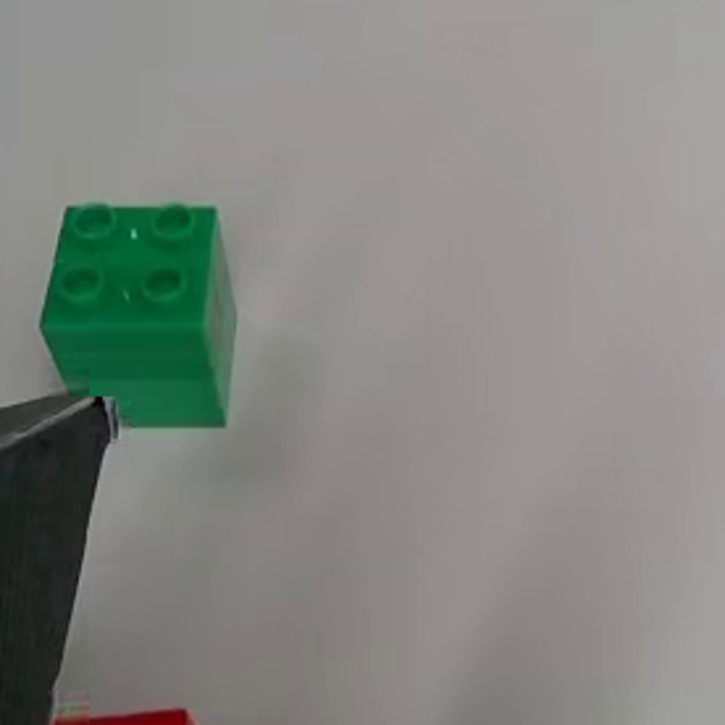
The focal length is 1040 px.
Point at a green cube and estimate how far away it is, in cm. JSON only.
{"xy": [140, 306], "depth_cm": 19.2}
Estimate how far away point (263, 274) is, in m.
0.241
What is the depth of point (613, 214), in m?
0.254
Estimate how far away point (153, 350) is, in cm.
19.5
